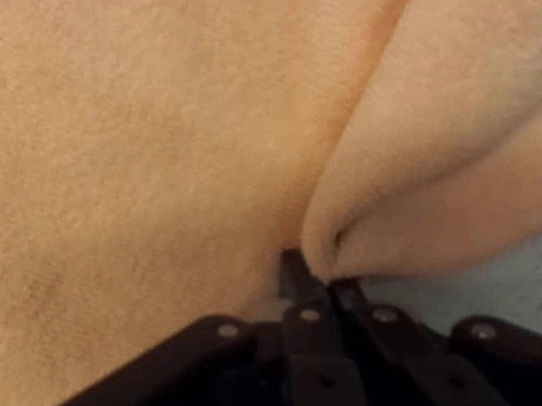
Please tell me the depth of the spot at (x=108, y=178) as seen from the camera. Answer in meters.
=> 0.15m
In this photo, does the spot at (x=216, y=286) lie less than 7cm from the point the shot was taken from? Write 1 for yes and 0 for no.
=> 0
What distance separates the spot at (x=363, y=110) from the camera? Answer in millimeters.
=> 159mm
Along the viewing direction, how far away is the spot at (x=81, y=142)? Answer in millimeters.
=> 151mm
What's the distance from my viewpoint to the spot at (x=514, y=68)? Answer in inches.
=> 7in
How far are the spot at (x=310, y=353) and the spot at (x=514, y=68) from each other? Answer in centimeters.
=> 10cm
